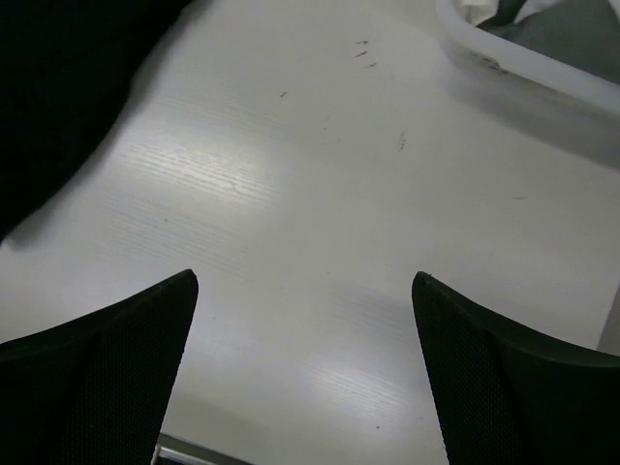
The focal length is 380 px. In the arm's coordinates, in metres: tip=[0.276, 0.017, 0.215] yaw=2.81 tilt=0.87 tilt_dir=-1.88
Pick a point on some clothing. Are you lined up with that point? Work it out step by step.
Clothing: at (72, 53)
Where the gripper would land if lowered straight down: (320, 249)
Gap right in the picture: about -0.222 m
Gap up in the picture: about 0.174 m
Picture right, in the arm's axes = (cos(yaw), sin(yaw)) = (cos(2.81), sin(2.81)) = (-0.946, 0.326)
Picture up, in the arm's axes = (-sin(yaw), cos(yaw)) = (-0.326, -0.946)
Move = gap right * picture right + gap up * picture up = -0.222 * (-0.946, 0.326) + 0.174 * (-0.326, -0.946) = (0.153, -0.237) m
Goal = tip + move = (0.276, 0.017) + (0.153, -0.237) = (0.429, -0.220) m
Distance to move = sqrt(0.153^2 + (-0.237)^2) = 0.282 m
Lined up (within 0.02 m)? 0.282 >= 0.02, so no
